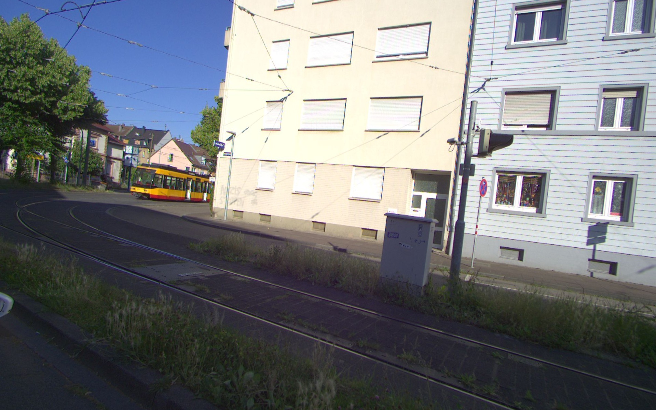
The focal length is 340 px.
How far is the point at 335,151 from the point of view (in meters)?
15.8

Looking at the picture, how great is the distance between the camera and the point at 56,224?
1001 centimetres

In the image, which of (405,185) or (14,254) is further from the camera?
(405,185)

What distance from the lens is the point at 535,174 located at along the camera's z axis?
12502mm

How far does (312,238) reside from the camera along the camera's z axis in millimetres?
14396

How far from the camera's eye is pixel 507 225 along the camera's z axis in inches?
498

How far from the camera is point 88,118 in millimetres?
29827

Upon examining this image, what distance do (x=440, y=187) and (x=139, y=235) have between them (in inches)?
447

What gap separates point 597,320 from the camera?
472 cm

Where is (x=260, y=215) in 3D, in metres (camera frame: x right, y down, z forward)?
(-3.62, 0.05, 17.67)

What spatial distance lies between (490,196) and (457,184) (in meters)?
1.27

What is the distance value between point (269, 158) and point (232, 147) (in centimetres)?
240

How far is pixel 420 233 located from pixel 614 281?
9.53 metres

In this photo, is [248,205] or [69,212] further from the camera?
[248,205]

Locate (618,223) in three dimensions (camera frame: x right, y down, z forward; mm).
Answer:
(9658, 295, 11261)

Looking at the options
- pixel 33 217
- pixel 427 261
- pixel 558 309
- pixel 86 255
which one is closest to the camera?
pixel 558 309

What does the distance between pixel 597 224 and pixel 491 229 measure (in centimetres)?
329

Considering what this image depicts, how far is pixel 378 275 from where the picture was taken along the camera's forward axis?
6.62m

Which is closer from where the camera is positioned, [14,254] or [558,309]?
[558,309]

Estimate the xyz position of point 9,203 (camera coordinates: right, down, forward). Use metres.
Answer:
(-13.53, -0.44, 14.25)

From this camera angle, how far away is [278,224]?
1706cm

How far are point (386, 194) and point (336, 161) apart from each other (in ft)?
9.42

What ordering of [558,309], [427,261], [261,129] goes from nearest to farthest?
1. [558,309]
2. [427,261]
3. [261,129]
